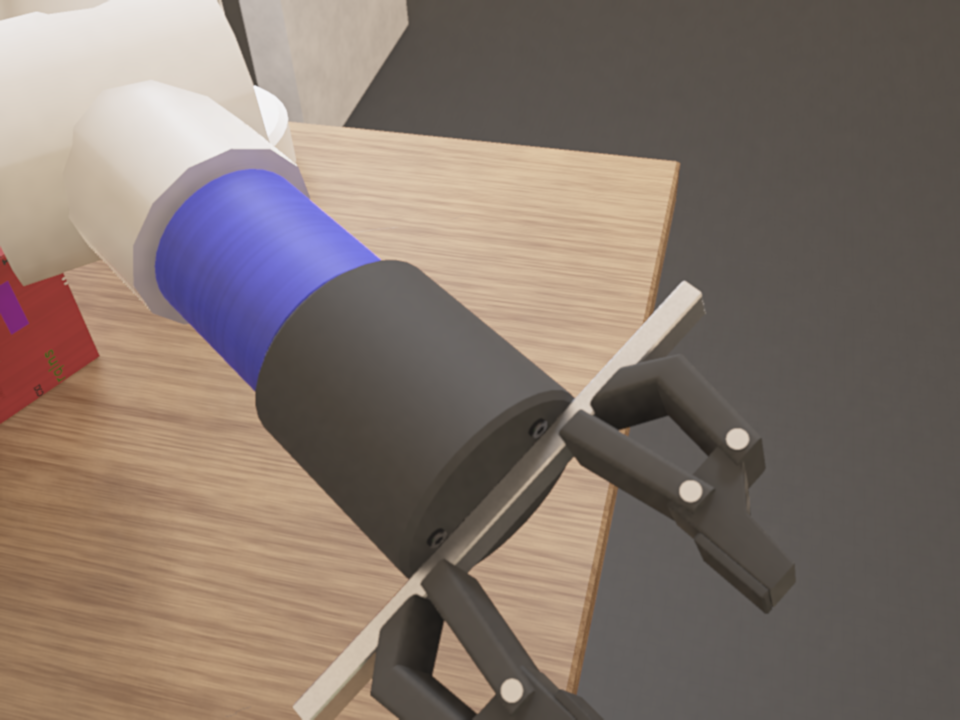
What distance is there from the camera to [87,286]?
511 millimetres

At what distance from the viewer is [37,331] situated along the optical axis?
1.440 ft

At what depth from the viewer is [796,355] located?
142.0 centimetres

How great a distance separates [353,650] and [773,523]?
1072 mm

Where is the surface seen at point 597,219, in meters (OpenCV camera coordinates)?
(0.062, -0.075, 0.531)

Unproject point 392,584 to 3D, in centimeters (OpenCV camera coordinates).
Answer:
(-3.3, 8.5, 37.7)

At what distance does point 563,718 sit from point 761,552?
53 millimetres

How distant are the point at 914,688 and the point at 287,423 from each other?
102.2cm

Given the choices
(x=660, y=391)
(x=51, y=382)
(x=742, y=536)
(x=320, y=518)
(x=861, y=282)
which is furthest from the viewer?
(x=861, y=282)

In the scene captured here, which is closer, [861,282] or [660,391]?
[660,391]

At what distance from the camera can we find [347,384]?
0.228 metres

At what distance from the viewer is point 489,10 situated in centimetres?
222.1

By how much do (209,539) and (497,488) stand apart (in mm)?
201

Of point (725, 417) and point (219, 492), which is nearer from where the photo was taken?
point (725, 417)

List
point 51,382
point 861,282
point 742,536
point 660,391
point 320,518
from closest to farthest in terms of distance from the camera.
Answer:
point 742,536 < point 660,391 < point 320,518 < point 51,382 < point 861,282

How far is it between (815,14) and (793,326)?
3.277 feet

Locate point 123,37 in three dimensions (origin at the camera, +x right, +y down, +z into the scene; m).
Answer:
(-0.105, -0.095, 0.295)

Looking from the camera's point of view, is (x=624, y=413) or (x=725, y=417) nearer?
(x=725, y=417)

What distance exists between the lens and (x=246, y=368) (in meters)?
0.257

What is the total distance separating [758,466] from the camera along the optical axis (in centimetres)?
22.7

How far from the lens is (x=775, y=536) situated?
120.6 cm

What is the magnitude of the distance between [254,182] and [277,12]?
143.1cm

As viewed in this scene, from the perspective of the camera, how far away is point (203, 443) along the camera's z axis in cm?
43.2
